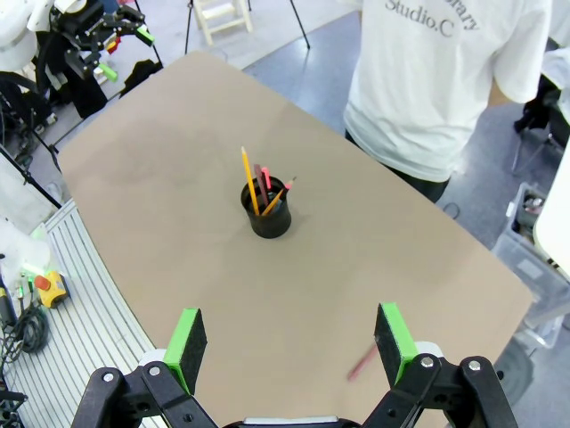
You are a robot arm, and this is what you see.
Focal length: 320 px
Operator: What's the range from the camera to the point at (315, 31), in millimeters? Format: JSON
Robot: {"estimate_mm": 2552}
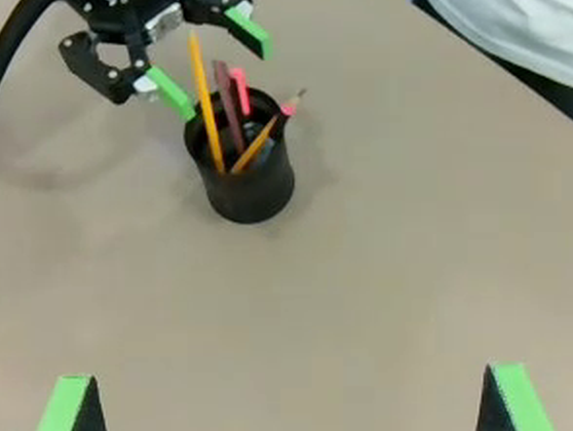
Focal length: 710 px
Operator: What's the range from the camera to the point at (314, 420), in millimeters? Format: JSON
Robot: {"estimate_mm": 559}
